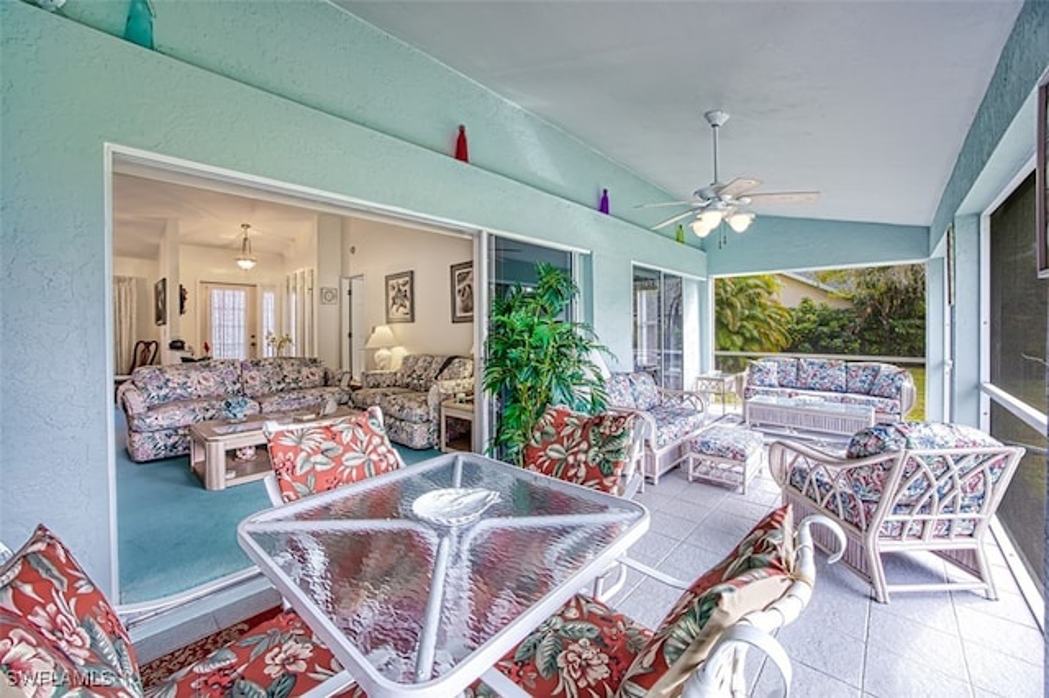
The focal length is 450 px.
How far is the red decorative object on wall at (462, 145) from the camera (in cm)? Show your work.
Edges: (462, 124), (462, 162)
Physical size ~ 27.0 cm
Size in pixels = 162 - 124 = 38 px
Distance from the camera = focal length * physical size / size in pixels = 450 * 27.0 / 38 = 319.7 cm
